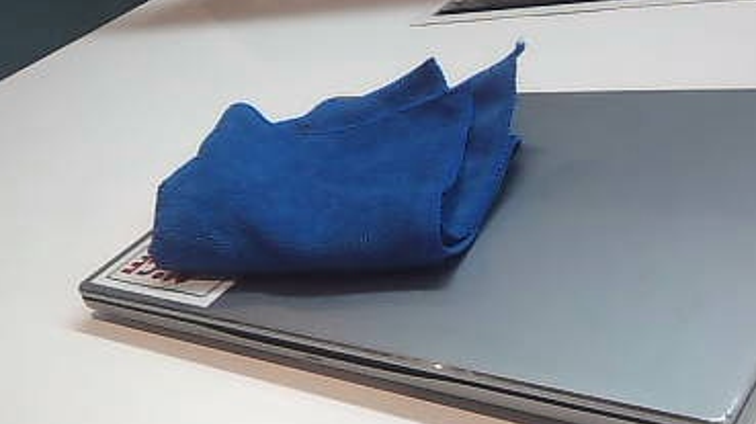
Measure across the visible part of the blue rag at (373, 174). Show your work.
True size ≈ 17.4 cm
Edges: (153, 215), (516, 149)
Apparent size = sqrt((516 - 153)^2 + (215 - 149)^2) = 369 px
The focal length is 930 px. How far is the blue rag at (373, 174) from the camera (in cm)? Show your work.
Distance from the camera = focal length * true size / apparent size = 930 * 17.4 / 369 = 43.9 cm
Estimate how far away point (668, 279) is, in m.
0.34
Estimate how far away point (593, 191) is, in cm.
40.9
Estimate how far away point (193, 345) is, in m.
0.43
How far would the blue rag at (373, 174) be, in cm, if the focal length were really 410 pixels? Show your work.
Distance from the camera = focal length * true size / apparent size = 410 * 17.4 / 369 = 19.3 cm
